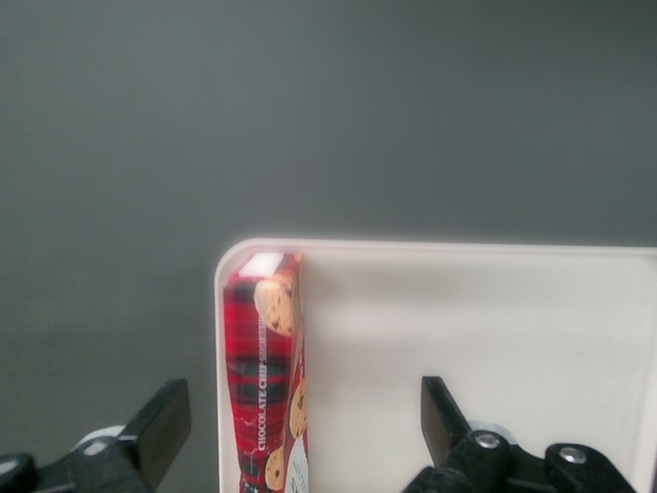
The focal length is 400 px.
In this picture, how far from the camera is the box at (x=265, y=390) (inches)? 7.9
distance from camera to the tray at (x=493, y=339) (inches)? 12.2
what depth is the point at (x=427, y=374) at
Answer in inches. 12.3
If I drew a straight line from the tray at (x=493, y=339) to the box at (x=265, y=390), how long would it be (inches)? 7.6
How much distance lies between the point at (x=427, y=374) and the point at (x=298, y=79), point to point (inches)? 9.4
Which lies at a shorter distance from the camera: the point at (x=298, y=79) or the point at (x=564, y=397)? point at (x=298, y=79)
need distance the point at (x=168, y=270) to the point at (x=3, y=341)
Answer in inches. 5.3
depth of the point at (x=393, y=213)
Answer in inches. 11.5
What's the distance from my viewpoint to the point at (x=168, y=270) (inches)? 11.4
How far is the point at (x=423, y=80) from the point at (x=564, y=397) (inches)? 10.8
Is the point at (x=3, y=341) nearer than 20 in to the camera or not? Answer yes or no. Yes
